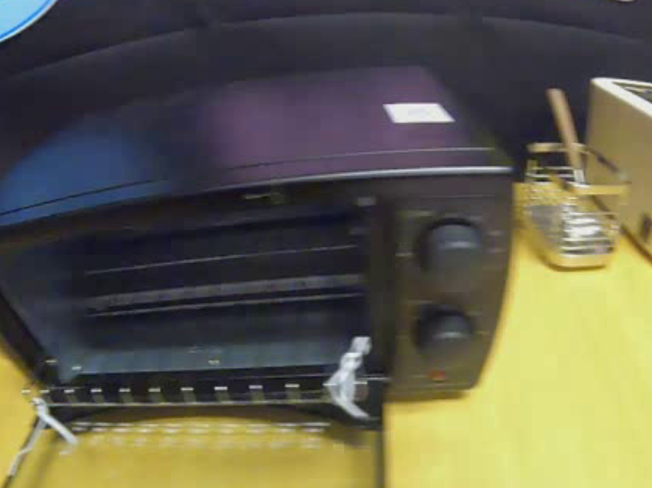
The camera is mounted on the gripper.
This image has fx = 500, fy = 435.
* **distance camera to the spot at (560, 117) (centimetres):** 51
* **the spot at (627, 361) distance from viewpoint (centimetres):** 36
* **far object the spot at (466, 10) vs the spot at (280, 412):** spot at (466, 10)
